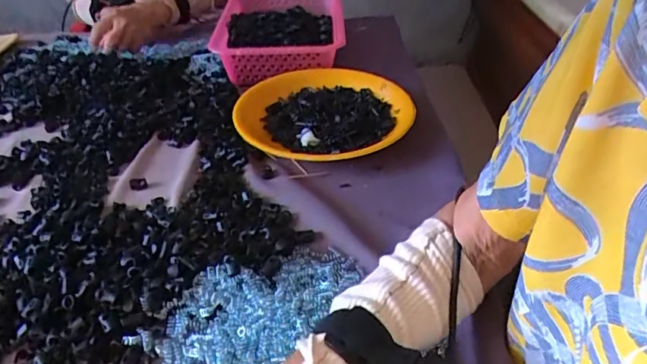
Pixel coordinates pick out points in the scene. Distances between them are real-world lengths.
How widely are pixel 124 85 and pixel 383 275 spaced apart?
59.0cm

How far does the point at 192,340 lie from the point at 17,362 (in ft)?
0.48

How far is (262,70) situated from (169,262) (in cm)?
41.2

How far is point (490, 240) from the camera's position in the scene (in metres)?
0.33

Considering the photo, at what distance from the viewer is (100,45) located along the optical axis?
886 mm

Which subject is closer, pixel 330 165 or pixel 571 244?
pixel 571 244

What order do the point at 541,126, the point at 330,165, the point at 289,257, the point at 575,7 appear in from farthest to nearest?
the point at 575,7
the point at 330,165
the point at 289,257
the point at 541,126

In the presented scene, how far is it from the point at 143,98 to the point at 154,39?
11.71 inches

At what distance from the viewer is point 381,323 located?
312 millimetres

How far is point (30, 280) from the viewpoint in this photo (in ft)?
1.45

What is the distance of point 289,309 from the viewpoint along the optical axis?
407mm

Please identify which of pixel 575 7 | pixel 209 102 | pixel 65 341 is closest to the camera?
pixel 65 341

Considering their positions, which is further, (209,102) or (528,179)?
(209,102)

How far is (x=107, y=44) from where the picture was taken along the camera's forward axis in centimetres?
87.0

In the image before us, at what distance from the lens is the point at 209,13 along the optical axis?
1.05 meters

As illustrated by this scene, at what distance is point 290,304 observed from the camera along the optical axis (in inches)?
16.16

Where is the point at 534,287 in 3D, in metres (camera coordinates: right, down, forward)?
(0.134, 0.067, 0.301)

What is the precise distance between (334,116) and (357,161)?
0.357ft

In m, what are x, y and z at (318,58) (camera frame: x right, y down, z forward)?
(-0.008, -0.197, 0.755)

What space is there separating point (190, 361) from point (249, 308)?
2.52 inches

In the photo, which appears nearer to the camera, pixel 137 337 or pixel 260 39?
pixel 137 337

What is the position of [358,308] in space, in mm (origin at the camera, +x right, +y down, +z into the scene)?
(24, 85, 319)

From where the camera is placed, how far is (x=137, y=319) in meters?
0.42
